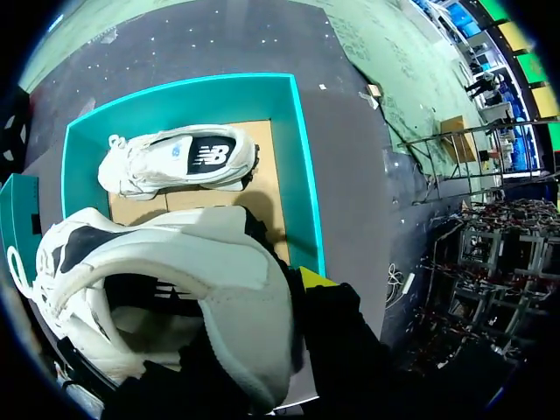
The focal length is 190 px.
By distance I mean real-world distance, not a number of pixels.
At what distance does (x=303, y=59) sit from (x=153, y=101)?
1.496 meters

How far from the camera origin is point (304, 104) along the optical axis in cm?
35.7

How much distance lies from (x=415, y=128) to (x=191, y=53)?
2183mm

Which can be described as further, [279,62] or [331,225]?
[279,62]

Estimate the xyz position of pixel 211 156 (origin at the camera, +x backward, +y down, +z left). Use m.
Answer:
(-0.264, -0.069, 0.111)

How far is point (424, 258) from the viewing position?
1557mm

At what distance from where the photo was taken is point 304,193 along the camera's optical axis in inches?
8.94

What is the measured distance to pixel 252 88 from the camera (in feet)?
0.715

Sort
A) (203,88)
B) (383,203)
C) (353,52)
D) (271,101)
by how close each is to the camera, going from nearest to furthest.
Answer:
(203,88) < (271,101) < (383,203) < (353,52)

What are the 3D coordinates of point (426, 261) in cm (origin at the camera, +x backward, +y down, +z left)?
(-156.8, 68.3, -162.2)

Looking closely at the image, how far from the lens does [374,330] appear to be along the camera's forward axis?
1.389 feet

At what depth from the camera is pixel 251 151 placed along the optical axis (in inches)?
8.81

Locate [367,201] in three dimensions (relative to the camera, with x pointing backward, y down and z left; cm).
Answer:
(-39.8, 0.1, -19.4)

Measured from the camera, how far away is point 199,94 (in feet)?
0.660

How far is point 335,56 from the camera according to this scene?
1.297 meters

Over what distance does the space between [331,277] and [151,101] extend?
45.7cm

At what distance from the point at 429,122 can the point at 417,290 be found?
6.734 feet

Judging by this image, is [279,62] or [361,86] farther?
[361,86]

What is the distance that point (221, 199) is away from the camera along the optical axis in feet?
1.021

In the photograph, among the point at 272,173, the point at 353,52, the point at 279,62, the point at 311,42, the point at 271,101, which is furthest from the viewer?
the point at 353,52

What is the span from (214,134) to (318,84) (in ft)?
4.435

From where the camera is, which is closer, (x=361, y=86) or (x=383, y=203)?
(x=383, y=203)

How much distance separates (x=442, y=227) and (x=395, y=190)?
42.59 inches
